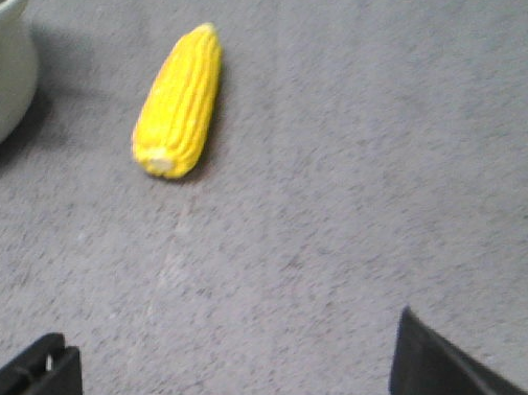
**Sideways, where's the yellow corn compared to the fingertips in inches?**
Left 1.5 in.

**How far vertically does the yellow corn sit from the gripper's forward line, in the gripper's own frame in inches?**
Up 0.5 in.

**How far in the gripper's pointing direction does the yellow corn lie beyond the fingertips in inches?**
10.6 in.

